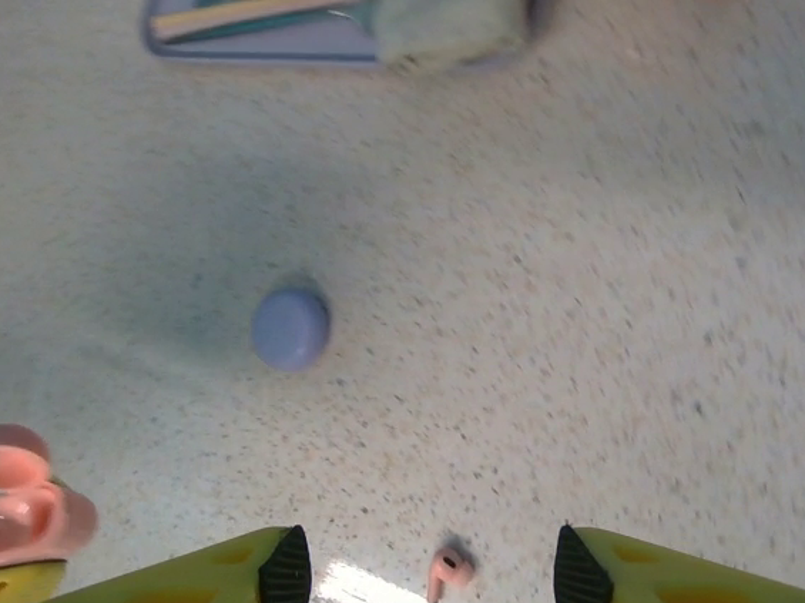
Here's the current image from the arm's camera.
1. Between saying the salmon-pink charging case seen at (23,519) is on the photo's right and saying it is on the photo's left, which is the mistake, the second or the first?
the first
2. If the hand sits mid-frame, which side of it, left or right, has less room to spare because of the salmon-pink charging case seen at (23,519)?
left
